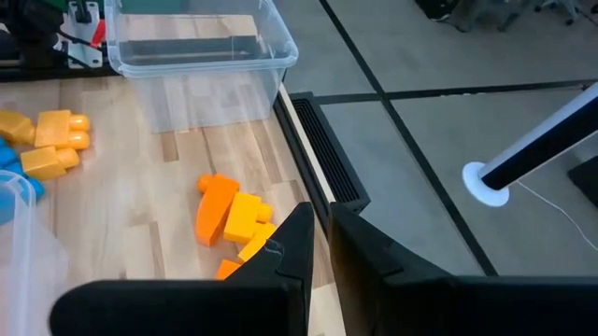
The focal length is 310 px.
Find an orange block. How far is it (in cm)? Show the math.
Location: (219, 188)
Edge pixels: (196, 238), (222, 175)
Size in pixels = sqrt((222 - 196)**2 + (238 - 175)**2) = 68 px
True size ~ 9.6 cm
Distance from the camera = focal length * true size / size in pixels = 310 * 9.6 / 68 = 43.8 cm
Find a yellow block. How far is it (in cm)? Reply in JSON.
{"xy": [17, 130], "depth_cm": 41.7}
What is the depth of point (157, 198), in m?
0.440
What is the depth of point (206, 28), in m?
0.676
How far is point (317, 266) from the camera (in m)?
0.437
